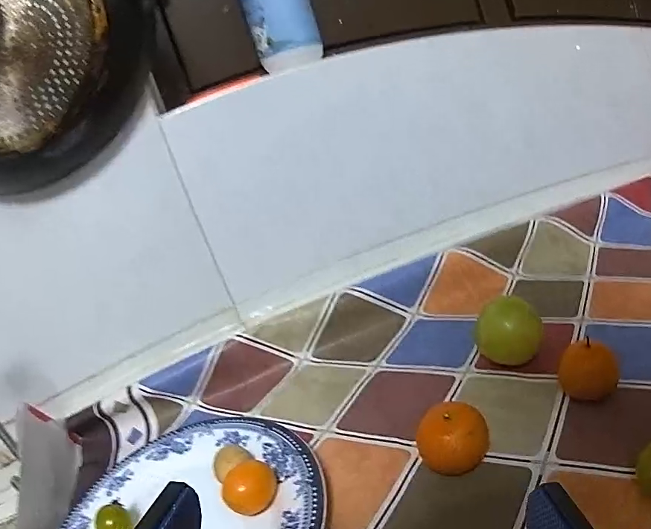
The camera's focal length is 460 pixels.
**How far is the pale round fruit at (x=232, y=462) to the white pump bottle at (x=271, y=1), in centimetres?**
The 3D distance between the pale round fruit at (x=232, y=462) and the white pump bottle at (x=271, y=1) comes to 37.7 centimeters.

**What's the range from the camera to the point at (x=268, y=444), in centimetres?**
From the viewpoint of this photo, the point at (x=268, y=444) is 29.3 centimeters away.

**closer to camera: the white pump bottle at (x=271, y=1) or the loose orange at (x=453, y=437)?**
In this photo, of the white pump bottle at (x=271, y=1) and the loose orange at (x=453, y=437), the one closer to the camera is the loose orange.

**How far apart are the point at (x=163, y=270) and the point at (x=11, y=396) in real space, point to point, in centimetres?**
Taking depth into account, the point at (x=163, y=270) and the point at (x=11, y=396) are 21.3 centimeters apart.

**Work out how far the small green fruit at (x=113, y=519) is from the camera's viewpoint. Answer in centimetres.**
The camera is separated from the small green fruit at (x=113, y=519) by 25.0 centimeters.

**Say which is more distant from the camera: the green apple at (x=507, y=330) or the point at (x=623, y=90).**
In this photo, of the green apple at (x=507, y=330) and the point at (x=623, y=90), the more distant one is the point at (x=623, y=90).

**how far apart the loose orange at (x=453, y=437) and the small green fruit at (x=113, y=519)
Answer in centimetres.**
The 3D distance between the loose orange at (x=453, y=437) and the small green fruit at (x=113, y=519) comes to 23.0 centimeters.

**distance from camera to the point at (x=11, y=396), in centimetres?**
From the viewpoint of this photo, the point at (x=11, y=396) is 37.5 centimeters away.

